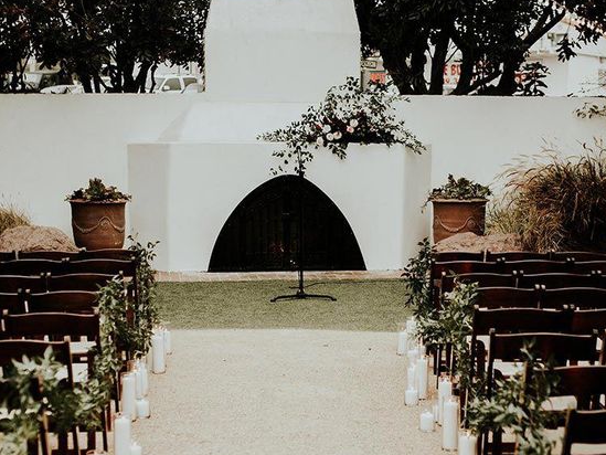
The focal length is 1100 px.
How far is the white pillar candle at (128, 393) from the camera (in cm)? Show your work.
Edges: (131, 371), (129, 419)
True span: about 28.7 cm
Apparent span = sqrt((131 - 129)^2 + (419 - 371)^2) = 48 px
Depth = focal length * true span / apparent span = 1100 * 28.7 / 48 = 657.7 cm
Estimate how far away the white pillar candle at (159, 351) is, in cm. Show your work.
Edges: (158, 328), (158, 374)
True span: about 33.9 cm
Apparent span = 374 - 328 = 46 px
Depth = focal length * true span / apparent span = 1100 * 33.9 / 46 = 810.7 cm
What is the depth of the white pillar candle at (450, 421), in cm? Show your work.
Edges: (450, 398), (449, 451)
True span: about 29.5 cm
Apparent span = sqrt((450 - 449)^2 + (451 - 398)^2) = 53 px
Depth = focal length * true span / apparent span = 1100 * 29.5 / 53 = 612.3 cm
